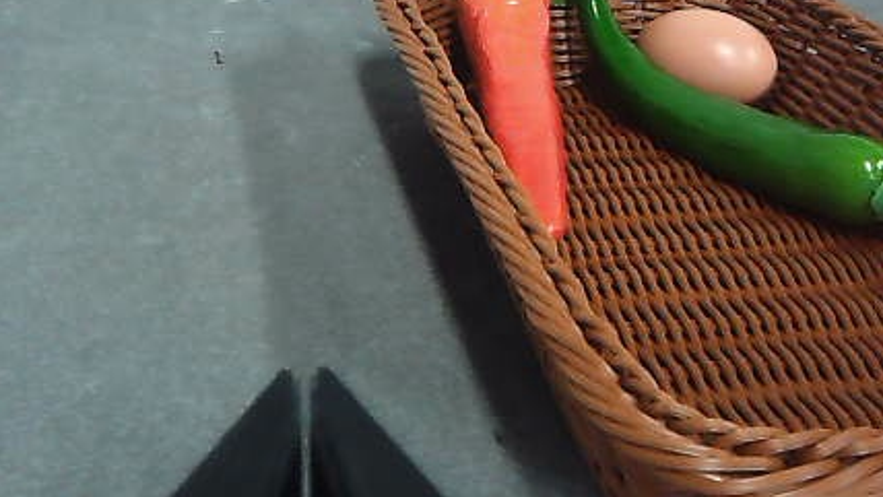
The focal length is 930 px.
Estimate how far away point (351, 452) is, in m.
0.10
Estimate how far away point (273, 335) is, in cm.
30.8
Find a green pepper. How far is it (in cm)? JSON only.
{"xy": [735, 135], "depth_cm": 36.2}
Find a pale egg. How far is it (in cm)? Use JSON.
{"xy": [710, 54], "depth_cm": 40.1}
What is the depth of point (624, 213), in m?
0.35
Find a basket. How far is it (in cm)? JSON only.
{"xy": [706, 335], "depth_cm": 29.8}
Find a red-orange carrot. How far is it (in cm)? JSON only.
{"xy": [522, 87], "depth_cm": 36.0}
